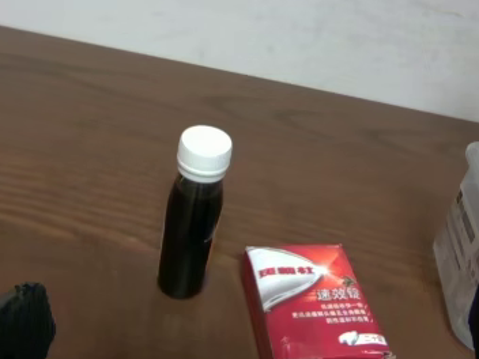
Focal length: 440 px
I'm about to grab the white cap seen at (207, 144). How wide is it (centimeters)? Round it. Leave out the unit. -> 3
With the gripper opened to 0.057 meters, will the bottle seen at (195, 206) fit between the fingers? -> yes
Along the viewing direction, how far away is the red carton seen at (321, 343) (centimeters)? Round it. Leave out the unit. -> 24
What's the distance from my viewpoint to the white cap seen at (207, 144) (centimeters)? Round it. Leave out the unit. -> 24
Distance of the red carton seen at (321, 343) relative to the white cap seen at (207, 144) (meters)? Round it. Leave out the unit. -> 0.13
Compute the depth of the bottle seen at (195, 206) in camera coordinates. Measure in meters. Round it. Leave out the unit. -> 0.25
